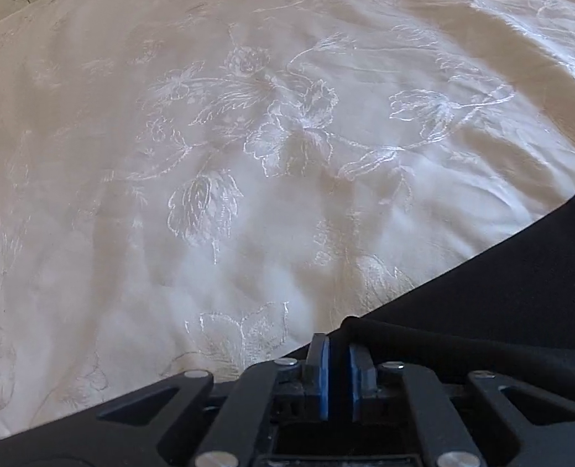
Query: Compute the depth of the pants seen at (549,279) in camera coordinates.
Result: around 0.162 meters
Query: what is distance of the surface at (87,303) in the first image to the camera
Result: around 0.231 meters
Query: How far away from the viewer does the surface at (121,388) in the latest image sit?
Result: around 0.192 meters
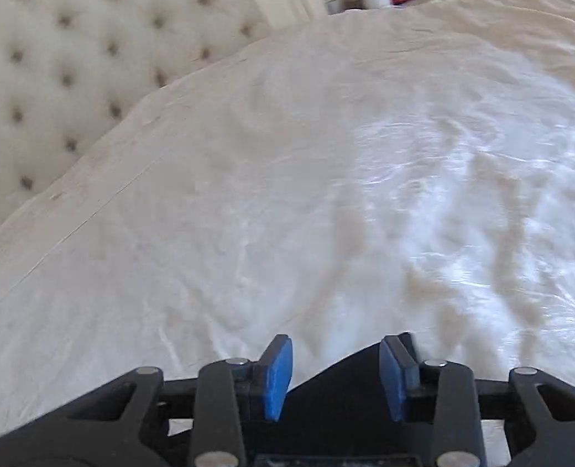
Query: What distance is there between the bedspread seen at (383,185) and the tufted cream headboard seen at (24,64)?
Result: around 1.040 meters
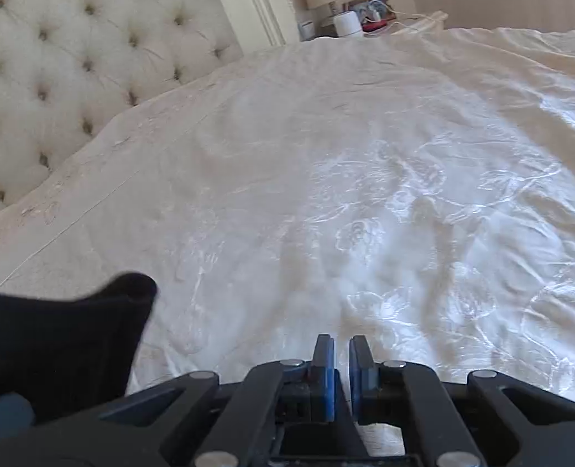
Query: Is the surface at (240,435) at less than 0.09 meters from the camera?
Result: yes
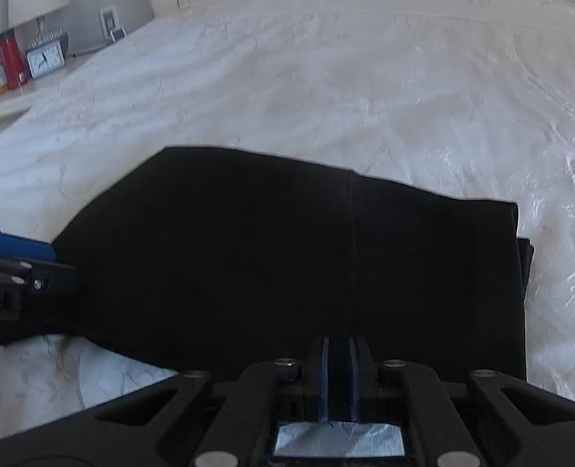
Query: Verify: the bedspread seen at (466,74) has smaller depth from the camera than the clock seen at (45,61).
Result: yes
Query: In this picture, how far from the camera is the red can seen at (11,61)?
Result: around 0.926 meters
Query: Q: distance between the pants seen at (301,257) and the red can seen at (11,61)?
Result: around 1.189 meters
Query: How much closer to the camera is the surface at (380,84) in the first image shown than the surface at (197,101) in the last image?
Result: 0.215 meters
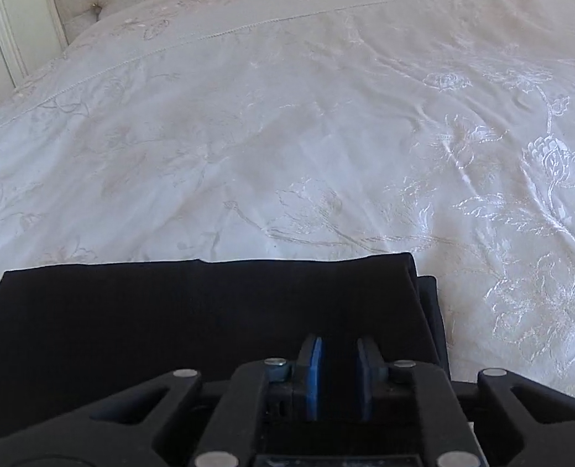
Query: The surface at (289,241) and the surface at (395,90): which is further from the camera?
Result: the surface at (395,90)
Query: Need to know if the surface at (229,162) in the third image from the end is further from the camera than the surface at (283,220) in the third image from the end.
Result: yes
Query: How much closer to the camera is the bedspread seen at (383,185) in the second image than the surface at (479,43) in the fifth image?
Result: 0.088 meters
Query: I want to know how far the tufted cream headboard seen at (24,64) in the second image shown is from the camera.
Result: around 0.886 meters
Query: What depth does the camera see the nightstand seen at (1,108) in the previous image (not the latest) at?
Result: around 0.887 meters
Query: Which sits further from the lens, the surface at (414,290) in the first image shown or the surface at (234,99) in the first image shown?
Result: the surface at (234,99) in the first image shown
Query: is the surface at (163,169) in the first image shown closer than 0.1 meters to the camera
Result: no
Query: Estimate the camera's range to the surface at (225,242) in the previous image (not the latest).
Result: around 0.252 meters
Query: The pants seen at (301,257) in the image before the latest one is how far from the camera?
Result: around 0.237 meters
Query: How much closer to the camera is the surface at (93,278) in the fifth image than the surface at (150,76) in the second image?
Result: 0.874 meters
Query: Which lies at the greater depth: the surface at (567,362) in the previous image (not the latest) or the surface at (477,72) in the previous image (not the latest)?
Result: the surface at (477,72) in the previous image (not the latest)
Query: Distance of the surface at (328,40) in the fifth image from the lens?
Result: around 0.543 meters
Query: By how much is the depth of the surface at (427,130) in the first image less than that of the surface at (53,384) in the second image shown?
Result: 0.154 meters
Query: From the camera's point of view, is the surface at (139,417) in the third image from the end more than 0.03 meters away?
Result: yes
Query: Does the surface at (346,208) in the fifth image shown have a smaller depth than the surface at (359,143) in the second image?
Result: yes
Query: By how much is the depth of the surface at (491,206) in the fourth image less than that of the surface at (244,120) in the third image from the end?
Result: 0.589 meters
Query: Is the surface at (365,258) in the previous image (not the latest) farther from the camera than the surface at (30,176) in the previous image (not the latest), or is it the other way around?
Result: the surface at (30,176) in the previous image (not the latest)
